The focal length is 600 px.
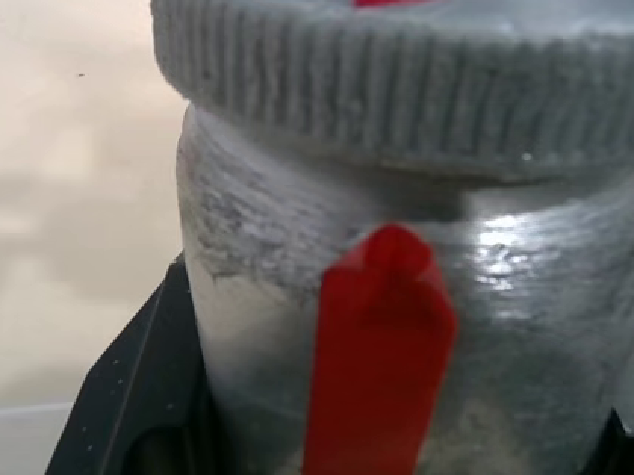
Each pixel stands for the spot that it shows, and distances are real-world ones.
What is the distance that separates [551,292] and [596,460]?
0.070 feet

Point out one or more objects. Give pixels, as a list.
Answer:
- small clear plastic jar (444, 450)

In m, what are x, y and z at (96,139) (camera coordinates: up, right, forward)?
(0.057, -0.129, 0.346)

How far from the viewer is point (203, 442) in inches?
2.50

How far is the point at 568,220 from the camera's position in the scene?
55 millimetres

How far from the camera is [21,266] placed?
0.855 ft

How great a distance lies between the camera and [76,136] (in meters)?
0.347

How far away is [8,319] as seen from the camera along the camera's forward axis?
23.7 cm

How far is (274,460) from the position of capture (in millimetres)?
61

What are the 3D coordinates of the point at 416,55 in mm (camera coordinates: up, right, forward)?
(14, 8, 46)

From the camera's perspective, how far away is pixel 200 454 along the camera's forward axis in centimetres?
6.3

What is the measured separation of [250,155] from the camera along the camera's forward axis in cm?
5.6

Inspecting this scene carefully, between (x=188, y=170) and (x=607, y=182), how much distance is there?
0.040 meters

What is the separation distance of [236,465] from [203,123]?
37 mm
